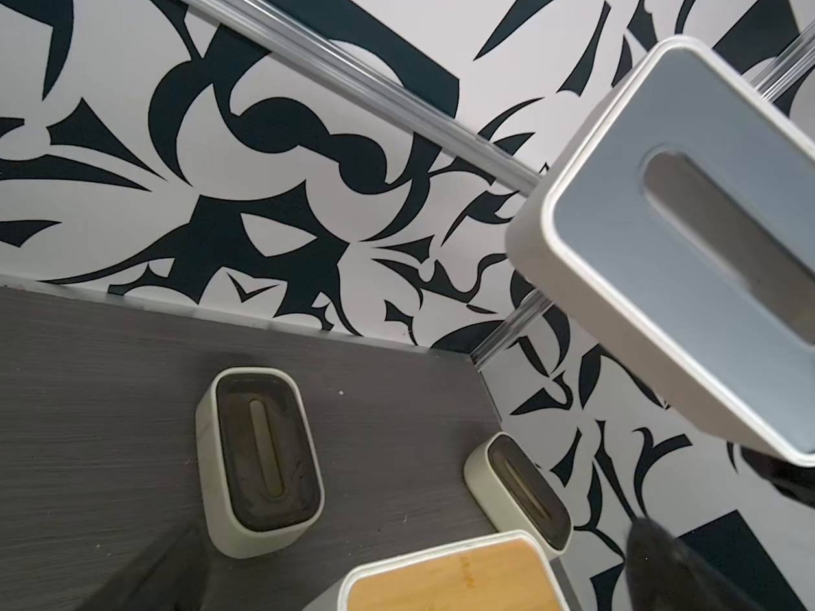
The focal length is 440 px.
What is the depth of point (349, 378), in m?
0.781
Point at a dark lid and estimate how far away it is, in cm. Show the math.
Location: (266, 452)
Endpoints: (249, 372), (282, 527)
Size in the image = √((282 - 249)² + (527 - 372)²) = 158 px
Actual size ≈ 18.5 cm
Depth = focal length · actual size / size in the image = 440 · 18.5 / 158 = 51.5 cm
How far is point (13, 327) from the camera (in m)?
0.502
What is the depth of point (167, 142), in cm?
49.8
